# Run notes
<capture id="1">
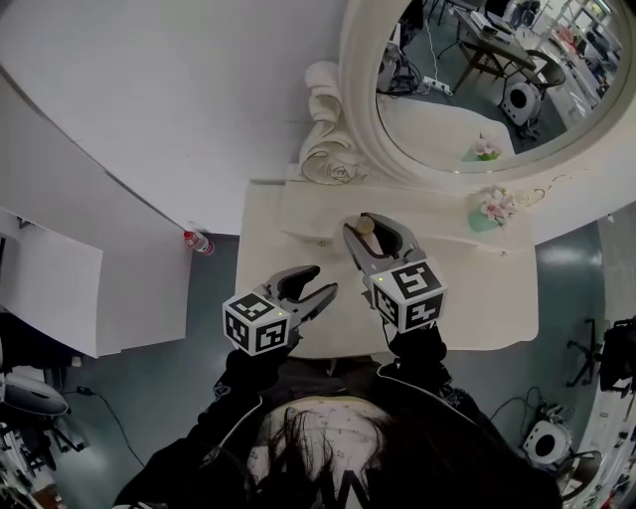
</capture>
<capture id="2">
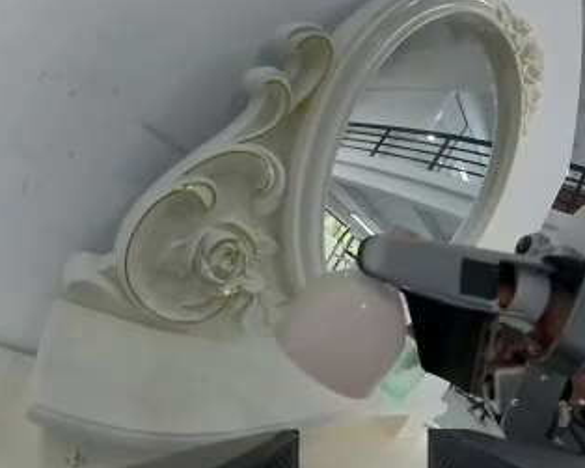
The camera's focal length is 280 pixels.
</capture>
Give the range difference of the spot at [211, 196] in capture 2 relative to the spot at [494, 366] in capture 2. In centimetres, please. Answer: About 14 cm.
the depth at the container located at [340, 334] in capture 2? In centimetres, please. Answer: Roughly 14 cm.
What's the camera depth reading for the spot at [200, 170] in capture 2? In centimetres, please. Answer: It's about 25 cm away.
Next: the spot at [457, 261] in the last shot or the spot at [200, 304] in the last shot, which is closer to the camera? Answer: The spot at [457, 261] in the last shot sits closer.
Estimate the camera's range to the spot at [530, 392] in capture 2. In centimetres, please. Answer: Its depth is about 10 cm.
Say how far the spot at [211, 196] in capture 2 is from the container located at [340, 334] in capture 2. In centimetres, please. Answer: Somewhere around 18 cm.
